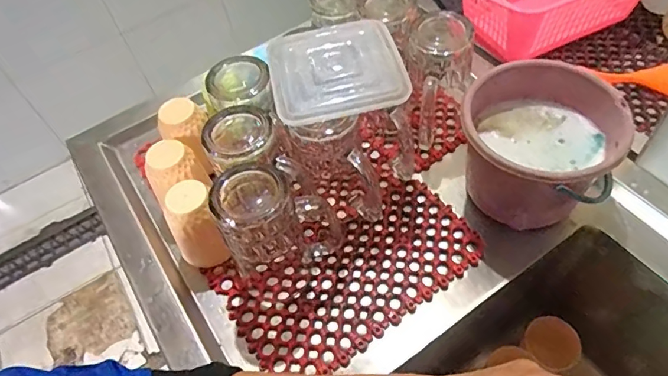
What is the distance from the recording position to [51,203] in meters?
1.937

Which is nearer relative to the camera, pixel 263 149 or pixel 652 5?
pixel 263 149

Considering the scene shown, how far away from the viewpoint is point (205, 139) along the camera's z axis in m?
0.516

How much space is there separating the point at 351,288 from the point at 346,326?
45mm

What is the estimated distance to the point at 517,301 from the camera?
694mm

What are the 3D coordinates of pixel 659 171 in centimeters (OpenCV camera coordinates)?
(40.1, -2.1, 57.7)

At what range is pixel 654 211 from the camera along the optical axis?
0.569 meters

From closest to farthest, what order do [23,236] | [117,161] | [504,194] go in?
[504,194] → [117,161] → [23,236]

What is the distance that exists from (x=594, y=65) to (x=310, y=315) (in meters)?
0.577

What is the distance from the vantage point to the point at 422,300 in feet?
1.776

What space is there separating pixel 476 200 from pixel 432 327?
18.2 centimetres

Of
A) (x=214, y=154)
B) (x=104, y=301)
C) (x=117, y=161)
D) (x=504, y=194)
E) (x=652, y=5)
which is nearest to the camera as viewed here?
(x=214, y=154)

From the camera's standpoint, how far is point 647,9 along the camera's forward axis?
0.786 metres

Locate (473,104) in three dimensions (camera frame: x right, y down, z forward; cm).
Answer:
(17.5, -10.4, 58.7)

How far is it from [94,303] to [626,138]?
1621mm

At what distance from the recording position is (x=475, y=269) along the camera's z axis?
55.8 cm

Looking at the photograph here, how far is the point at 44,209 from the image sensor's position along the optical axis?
195.9 cm

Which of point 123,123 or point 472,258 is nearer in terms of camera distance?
point 472,258

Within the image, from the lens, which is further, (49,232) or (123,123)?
(49,232)

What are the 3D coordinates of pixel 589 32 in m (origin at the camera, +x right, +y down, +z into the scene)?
(0.413, -0.251, 0.758)

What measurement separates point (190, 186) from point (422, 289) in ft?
0.953

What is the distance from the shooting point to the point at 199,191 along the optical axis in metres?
0.529

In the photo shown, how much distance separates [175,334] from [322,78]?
0.325 m
